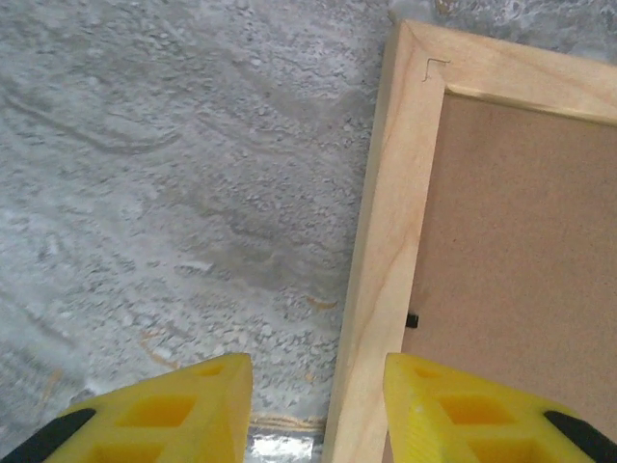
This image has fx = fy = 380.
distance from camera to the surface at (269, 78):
11.2 centimeters
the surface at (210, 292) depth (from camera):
11.6 centimeters
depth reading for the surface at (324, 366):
12.2 centimeters
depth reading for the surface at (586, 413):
13.1 centimeters
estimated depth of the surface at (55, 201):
10.8 centimeters
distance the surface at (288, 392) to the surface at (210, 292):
4.1 centimeters
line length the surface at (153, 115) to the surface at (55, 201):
3.8 centimeters
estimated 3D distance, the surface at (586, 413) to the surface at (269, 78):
15.5 centimeters
